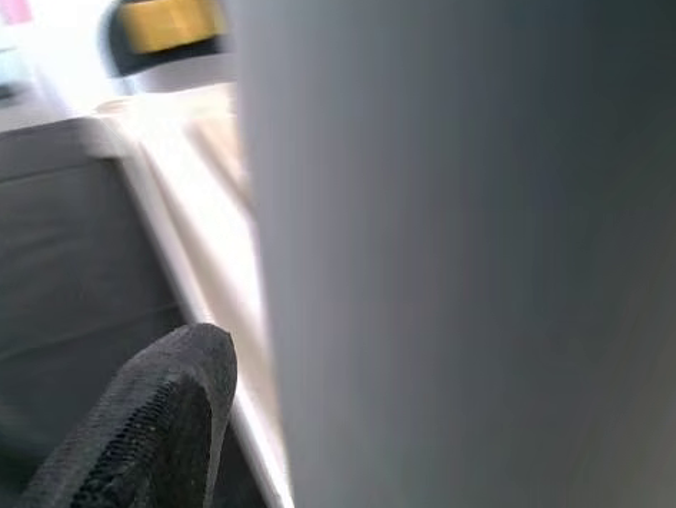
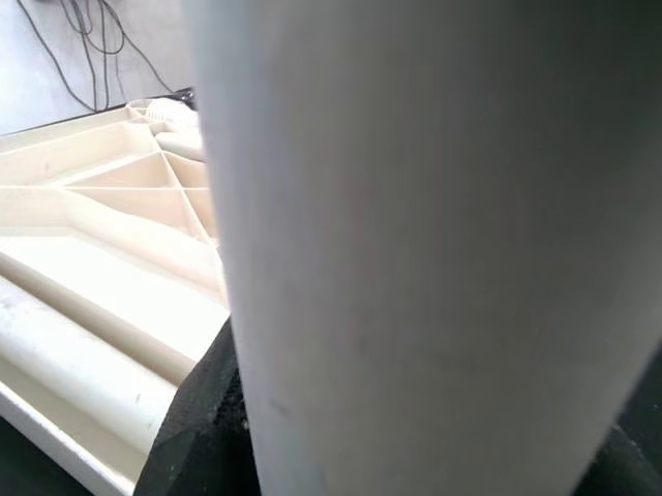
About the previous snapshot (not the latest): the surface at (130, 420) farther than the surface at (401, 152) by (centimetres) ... 2.5
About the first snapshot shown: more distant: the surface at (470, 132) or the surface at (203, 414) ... surface at (203, 414)
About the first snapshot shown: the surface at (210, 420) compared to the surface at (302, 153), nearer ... surface at (302, 153)
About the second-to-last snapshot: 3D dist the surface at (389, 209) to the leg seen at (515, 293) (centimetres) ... 1.2
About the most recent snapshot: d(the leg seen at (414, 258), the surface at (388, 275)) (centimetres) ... 0.4
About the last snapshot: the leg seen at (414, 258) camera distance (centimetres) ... 4.8
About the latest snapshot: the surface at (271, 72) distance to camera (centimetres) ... 4.2
